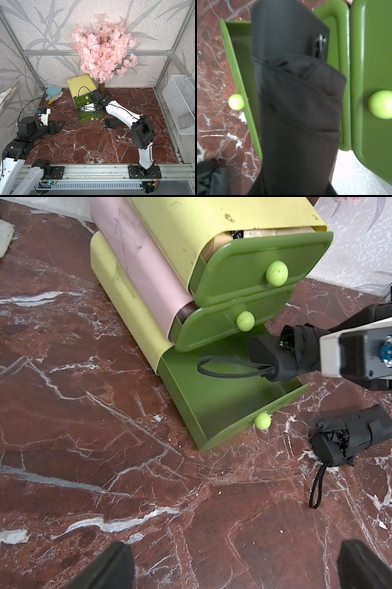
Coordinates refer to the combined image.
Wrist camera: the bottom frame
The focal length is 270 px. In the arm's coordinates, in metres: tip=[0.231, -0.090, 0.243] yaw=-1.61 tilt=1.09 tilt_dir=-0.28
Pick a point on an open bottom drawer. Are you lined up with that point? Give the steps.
Open bottom drawer: at (219, 400)
Where the gripper would land if lowered straight down: (142, 574)
Error right in the image ≈ 0.074 m
Error up in the image ≈ 0.210 m
Image right, in the arm's axes = (cos(yaw), sin(yaw)) = (cos(-1.61), sin(-1.61)) = (-0.039, -0.999)
Image up, in the arm's axes = (-sin(yaw), cos(yaw)) = (0.999, -0.039)
Move = error right * image right + error up * image up = 0.074 * (-0.039, -0.999) + 0.210 * (0.999, -0.039) = (0.207, -0.082) m
New position = tip + move = (0.231, -0.090) + (0.207, -0.082) = (0.438, -0.172) m
Length of the move = sqrt(0.207^2 + (-0.082)^2) = 0.223 m
Lined up (within 0.02 m)? 0.223 >= 0.02, so no
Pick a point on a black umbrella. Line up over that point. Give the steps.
Black umbrella: at (273, 358)
Where the gripper would land if lowered straight down: (142, 574)
Error right in the image ≈ 0.075 m
Error up in the image ≈ 0.170 m
Image right, in the arm's axes = (cos(yaw), sin(yaw)) = (cos(-1.61), sin(-1.61)) = (-0.039, -0.999)
Image up, in the arm's axes = (-sin(yaw), cos(yaw)) = (0.999, -0.039)
Move = error right * image right + error up * image up = 0.075 * (-0.039, -0.999) + 0.170 * (0.999, -0.039) = (0.167, -0.082) m
New position = tip + move = (0.231, -0.090) + (0.167, -0.082) = (0.398, -0.172) m
Length of the move = sqrt(0.167^2 + (-0.082)^2) = 0.186 m
Lined up before moving (within 0.02 m)? 0.186 >= 0.02, so no
